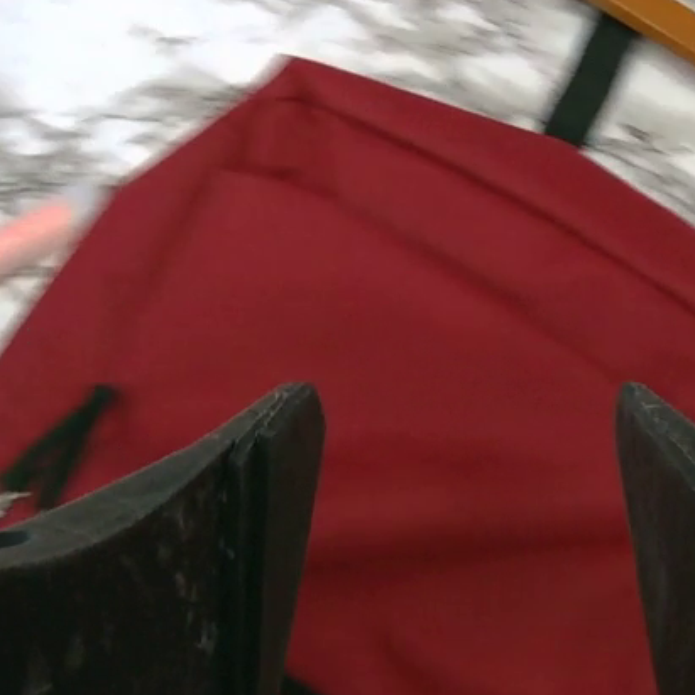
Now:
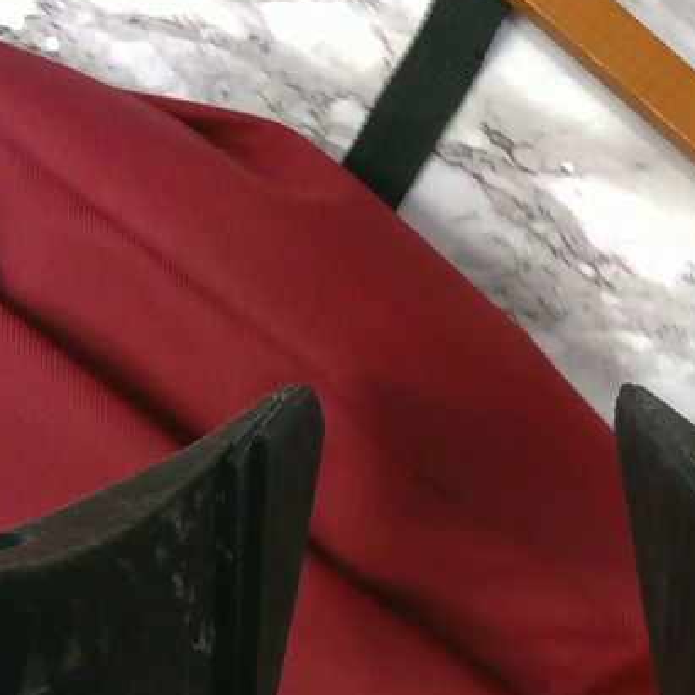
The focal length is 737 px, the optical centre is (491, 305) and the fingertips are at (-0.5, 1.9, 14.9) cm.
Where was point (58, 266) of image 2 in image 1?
[379, 186]
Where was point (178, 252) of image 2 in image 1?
[469, 166]
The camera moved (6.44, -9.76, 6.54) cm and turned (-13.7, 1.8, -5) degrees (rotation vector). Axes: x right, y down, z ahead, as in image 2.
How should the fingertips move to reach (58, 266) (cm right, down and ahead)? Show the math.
Match in image 1: (379, 186)
Lens distortion: small
Corrected for the turn = (379, 186) rotated by (13.7, -1.8, 5) degrees = (366, -18)
Parallax in x = 366 − 58 = 308 px
Pixels from centre = 366 − 491 = -125 px
Depth = (focal length × move right − pixels from centre × move ahead) ÷ parallax = (737 × 6.44 − (-125) × 6.54) ÷ 308 = (4746.28 − (-817.5)) ÷ 308 = 5563.78 ÷ 308 = 18.1 cm
Right of the camera ≈ -10.8 cm
Down from the camera ≈ -1.0 cm
From the fingertips = (right, down, depth) − fingertips = (-10.8, -1.0, 18.1) − (-0.5, 1.9, 14.9) = (-10.3, -2.9, 3.2) cm
If I closed now, would that point be between the fingertips? no
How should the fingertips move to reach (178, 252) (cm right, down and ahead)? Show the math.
Match in image 1: (469, 166)
Lens distortion: small
Corrected for the turn = (469, 166) rotated by (13.7, -1.8, 5) degrees = (464, -32)
Parallax in x = 464 − 178 = 286 px
Pixels from centre = 464 − 491 = -27 px
Depth = (focal length × move right − pixels from centre × move ahead) ÷ parallax = (737 × 6.44 − (-27) × 6.54) ÷ 286 = (4746.28 − (-176.58)) ÷ 286 = 4922.86 ÷ 286 = 17.2 cm
Right of the camera = (x − centre x) × depth ÷ focal length = (178 − 491) × 17.2 ÷ 737 = -7.3 cm
Down from the camera = (y − centre y) × depth ÷ focal length = (252 − 305) × 17.2 ÷ 737 = -1.2 cm
From the fingertips = (right, down, depth) − fingertips = (-7.3, -1.2, 17.2) − (-0.5, 1.9, 14.9) = (-6.8, -3.1, 2.3) cm
If I closed now, would that point be between the fingertips? no
